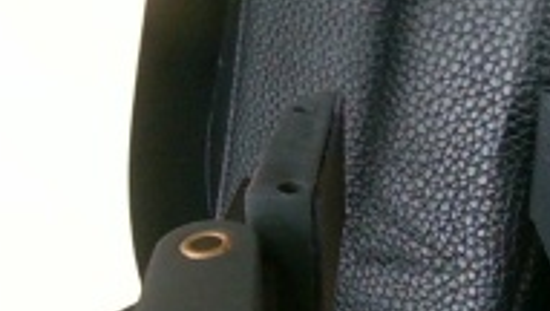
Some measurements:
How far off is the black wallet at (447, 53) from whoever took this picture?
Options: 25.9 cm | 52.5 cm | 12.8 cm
12.8 cm
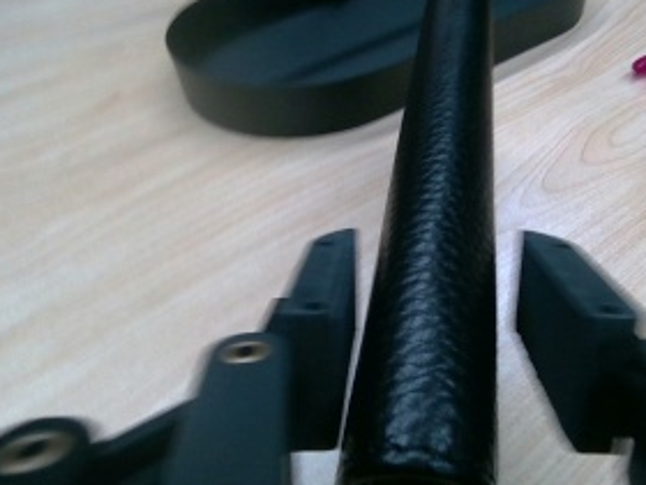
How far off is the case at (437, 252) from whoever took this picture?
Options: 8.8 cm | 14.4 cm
8.8 cm
